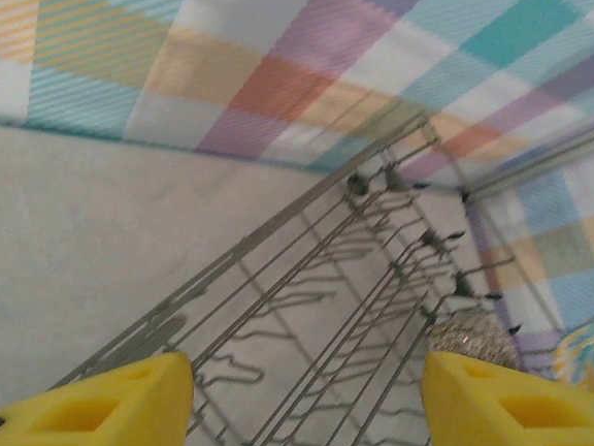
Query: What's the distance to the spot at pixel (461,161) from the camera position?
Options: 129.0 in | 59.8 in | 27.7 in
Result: 27.7 in
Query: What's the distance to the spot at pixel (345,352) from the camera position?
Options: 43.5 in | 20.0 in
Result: 20.0 in
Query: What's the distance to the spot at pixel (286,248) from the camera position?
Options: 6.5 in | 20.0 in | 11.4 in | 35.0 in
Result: 20.0 in
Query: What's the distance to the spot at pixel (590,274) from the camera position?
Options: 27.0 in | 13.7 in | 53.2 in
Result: 27.0 in
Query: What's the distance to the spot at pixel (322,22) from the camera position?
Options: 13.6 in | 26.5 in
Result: 13.6 in
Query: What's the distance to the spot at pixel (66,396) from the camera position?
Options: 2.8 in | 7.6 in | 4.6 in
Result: 2.8 in
